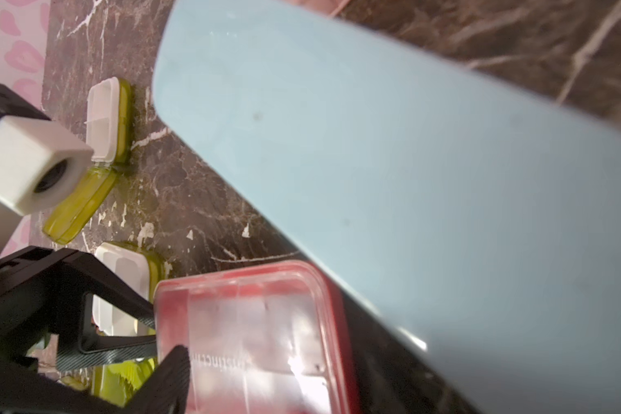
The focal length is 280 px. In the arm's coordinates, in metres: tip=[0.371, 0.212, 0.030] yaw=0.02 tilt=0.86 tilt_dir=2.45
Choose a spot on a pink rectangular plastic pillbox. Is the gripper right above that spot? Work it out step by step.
Pink rectangular plastic pillbox: pixel (292, 389)
Where the gripper would land: (279, 356)
Error right in the picture ≈ 0.005 m
Error up in the picture ≈ -0.008 m
Picture right, in the arm's axes = (cos(yaw), sin(yaw)) = (cos(0.02), sin(0.02)) = (1.000, 0.020)
Picture up, in the arm's axes = (-sin(yaw), cos(yaw)) = (-0.020, 1.000)
Move = error right × picture right + error up × picture up = 0.005 × (1.000, 0.020) + (-0.008) × (-0.020, 1.000) = (0.005, -0.008) m
Target = tip + move = (0.371, 0.212) + (0.005, -0.008) = (0.376, 0.204) m
Distance to move = √(0.005² + (-0.008)²) = 0.009 m
Lined up (within 0.02 m)? 0.009 < 0.02, so yes
